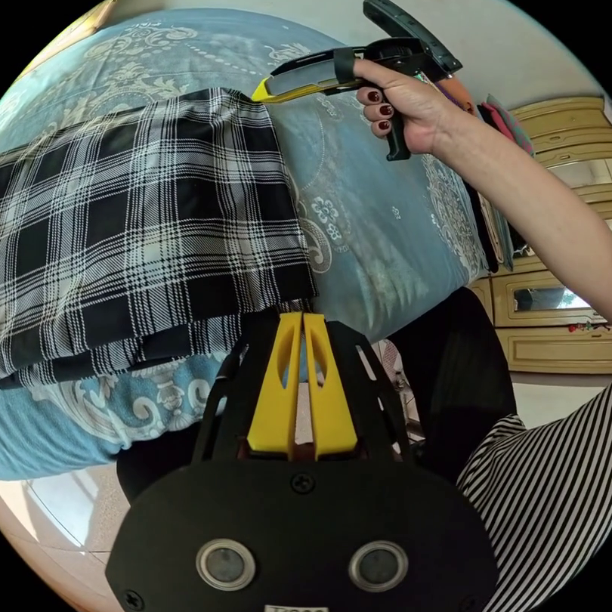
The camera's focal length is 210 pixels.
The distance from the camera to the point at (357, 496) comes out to 4.0 cm.
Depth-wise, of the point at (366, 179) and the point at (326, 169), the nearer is the point at (326, 169).
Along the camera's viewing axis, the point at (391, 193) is 39.0 cm out.
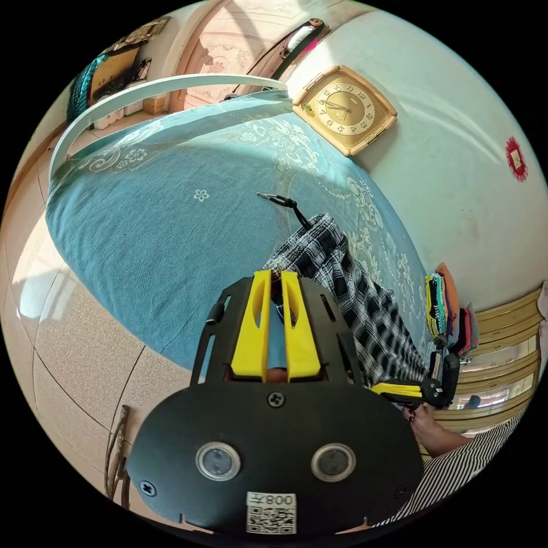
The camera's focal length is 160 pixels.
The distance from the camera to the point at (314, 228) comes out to 34.4 cm.
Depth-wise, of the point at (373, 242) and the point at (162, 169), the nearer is the point at (162, 169).
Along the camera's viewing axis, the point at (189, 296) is 22.9 cm out.
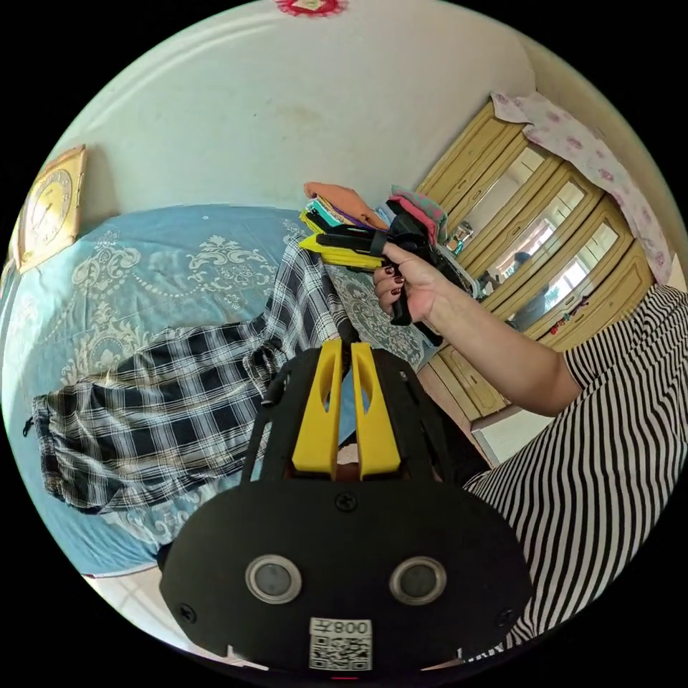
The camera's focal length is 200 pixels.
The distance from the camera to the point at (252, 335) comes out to 48.7 cm.
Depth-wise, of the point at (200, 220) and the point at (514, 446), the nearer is the point at (200, 220).
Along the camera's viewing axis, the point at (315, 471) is 6.2 cm out.
